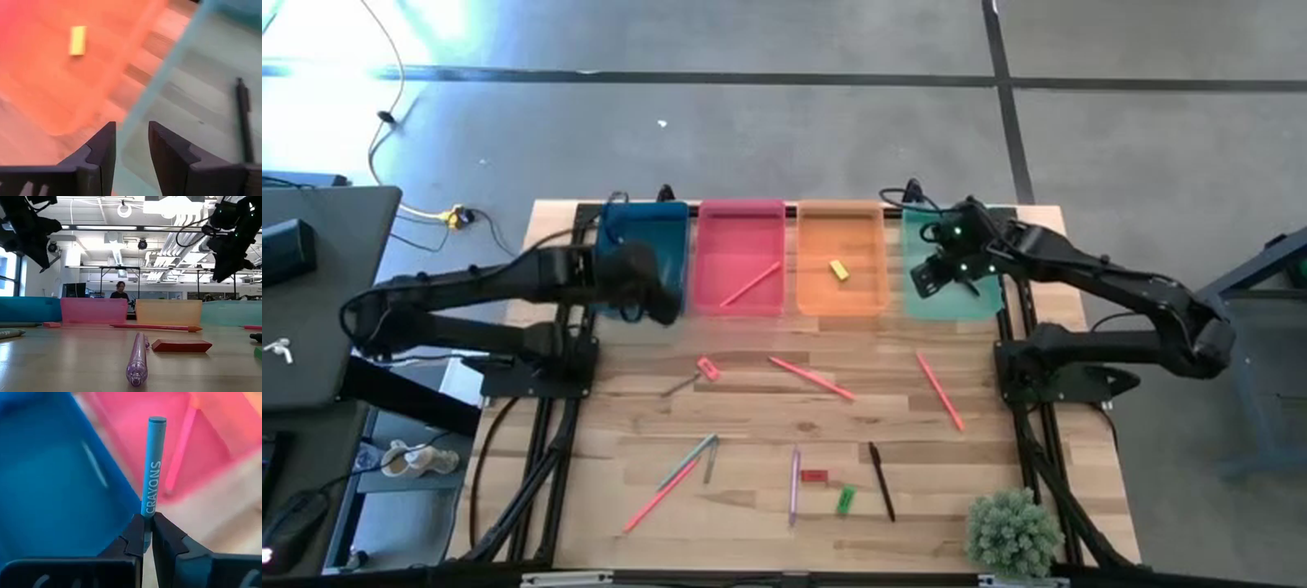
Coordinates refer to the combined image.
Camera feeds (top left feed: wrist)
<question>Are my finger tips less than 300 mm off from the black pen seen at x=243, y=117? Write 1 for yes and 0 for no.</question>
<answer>1</answer>
